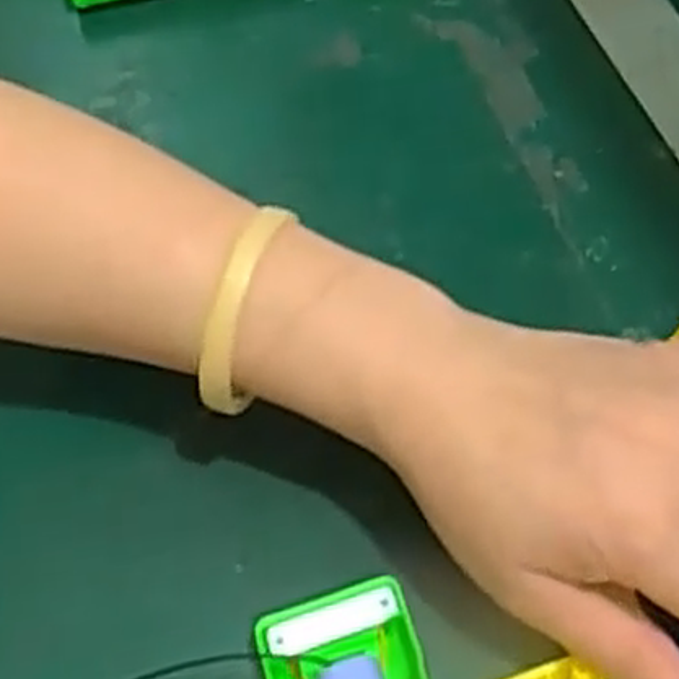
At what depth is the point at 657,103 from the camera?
45.2 cm

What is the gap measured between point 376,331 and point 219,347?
0.045 metres

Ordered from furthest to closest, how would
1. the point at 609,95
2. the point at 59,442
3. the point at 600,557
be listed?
the point at 609,95 > the point at 59,442 > the point at 600,557

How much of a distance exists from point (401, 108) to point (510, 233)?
3.08 inches

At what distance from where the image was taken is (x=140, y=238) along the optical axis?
323 mm

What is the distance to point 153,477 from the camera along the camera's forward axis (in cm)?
38.5

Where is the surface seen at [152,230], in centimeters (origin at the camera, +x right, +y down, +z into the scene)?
(-5.2, -3.1, 32.4)

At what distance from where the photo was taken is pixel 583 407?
0.310m

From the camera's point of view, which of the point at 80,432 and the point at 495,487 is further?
the point at 80,432

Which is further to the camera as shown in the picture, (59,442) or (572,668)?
(59,442)

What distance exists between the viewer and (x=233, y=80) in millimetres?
483

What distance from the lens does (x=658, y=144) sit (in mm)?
442

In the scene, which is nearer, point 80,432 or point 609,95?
point 80,432

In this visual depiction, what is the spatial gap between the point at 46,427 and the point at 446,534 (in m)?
0.149

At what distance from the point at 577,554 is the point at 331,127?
223mm

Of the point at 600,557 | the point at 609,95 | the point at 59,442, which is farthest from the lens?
the point at 609,95

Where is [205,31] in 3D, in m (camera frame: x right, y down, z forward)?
(-0.059, -0.136, 0.500)

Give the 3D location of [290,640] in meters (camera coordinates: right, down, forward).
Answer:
(-0.013, 0.084, 0.344)

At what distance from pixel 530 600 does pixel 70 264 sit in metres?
0.153

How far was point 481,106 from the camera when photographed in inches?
18.05

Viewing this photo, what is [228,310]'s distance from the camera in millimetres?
324

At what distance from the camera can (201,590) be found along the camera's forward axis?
36.5 centimetres

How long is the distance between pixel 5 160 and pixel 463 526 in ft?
0.532
